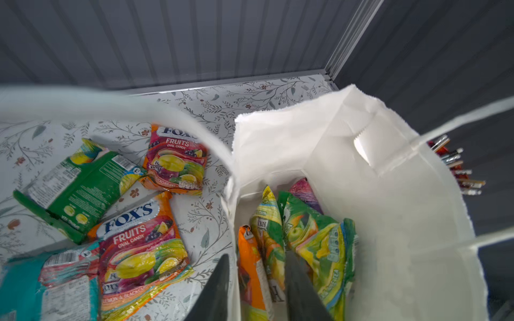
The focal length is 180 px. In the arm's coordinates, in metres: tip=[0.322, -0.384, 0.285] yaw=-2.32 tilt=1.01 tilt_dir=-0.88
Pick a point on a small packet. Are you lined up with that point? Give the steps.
Small packet: at (175, 158)
Going straight down, the gripper lands at: (225, 271)
Offset right in the image ≈ -0.112 m
Offset up in the image ≈ 0.178 m
Image right, in the arm's axes = (cos(yaw), sin(yaw)) = (cos(-2.32), sin(-2.32)) = (-0.681, -0.732)
Image up, in the arm's axes = (-sin(yaw), cos(yaw)) = (0.732, -0.681)
Move = offset right * image right + offset up * image up = -0.112 * (-0.681, -0.732) + 0.178 * (0.732, -0.681) = (0.207, -0.039) m
Target = tip + move = (0.322, -0.384) + (0.207, -0.039) = (0.529, -0.423) m
Distance to move = sqrt(0.207^2 + (-0.039)^2) = 0.211 m
Lined up (within 0.02 m)? 0.211 >= 0.02, so no
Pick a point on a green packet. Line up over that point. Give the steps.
Green packet: at (70, 197)
Going straight down, the gripper lands at: (225, 271)
Offset right in the image ≈ -0.264 m
Offset up in the image ≈ 0.102 m
Image right, in the arm's axes = (cos(yaw), sin(yaw)) = (cos(-2.32), sin(-2.32)) = (-0.681, -0.732)
Image up, in the arm's axes = (-sin(yaw), cos(yaw)) = (0.732, -0.681)
Move = offset right * image right + offset up * image up = -0.264 * (-0.681, -0.732) + 0.102 * (0.732, -0.681) = (0.254, 0.124) m
Target = tip + move = (0.322, -0.384) + (0.254, 0.124) = (0.576, -0.260) m
Distance to move = sqrt(0.254^2 + 0.124^2) = 0.283 m
Lined up before moving (within 0.02 m)? 0.283 >= 0.02, so no
